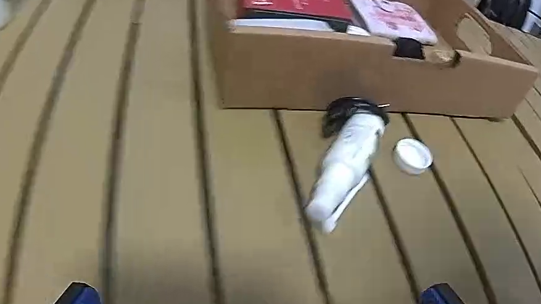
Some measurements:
- How wide do my fingers need to spread to hold the white bottle at pixel <349, 155>?
- 1.1 inches
- Checking: how far is the cardboard box at pixel <294, 69> from the white bottle at pixel <349, 155>?
- 2.9 inches
